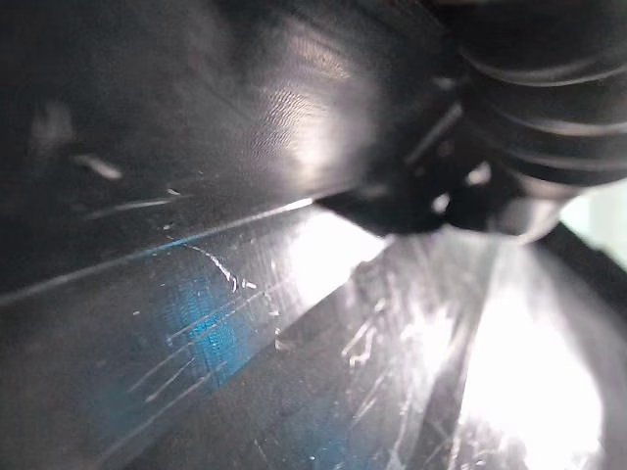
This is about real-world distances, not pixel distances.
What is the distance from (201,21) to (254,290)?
6.5cm

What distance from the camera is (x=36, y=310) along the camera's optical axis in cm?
6.6

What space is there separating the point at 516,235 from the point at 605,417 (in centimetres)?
9.0

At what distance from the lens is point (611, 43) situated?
0.233ft

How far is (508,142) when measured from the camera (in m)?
0.068

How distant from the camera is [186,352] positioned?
0.075 meters

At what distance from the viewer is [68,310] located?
0.068 metres

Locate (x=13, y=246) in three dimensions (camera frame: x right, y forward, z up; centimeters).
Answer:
(-6.4, 6.0, -0.1)

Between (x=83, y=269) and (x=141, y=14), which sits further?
(x=83, y=269)

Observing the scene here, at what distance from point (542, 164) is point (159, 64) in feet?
0.271

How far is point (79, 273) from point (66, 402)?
0.095 feet

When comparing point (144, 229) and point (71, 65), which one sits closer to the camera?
point (71, 65)

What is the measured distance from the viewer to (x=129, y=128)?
2.37 inches

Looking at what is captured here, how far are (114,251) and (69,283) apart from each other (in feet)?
0.039

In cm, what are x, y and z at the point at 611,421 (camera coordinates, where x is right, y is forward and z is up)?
(11.9, 11.9, -7.4)

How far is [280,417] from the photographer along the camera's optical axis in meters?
0.076

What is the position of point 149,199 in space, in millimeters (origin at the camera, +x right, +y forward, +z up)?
(-43, 74, 11)

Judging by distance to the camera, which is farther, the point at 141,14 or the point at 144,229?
the point at 144,229

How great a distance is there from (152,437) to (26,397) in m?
0.026

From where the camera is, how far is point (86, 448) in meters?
0.059

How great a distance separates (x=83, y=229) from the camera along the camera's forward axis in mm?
69
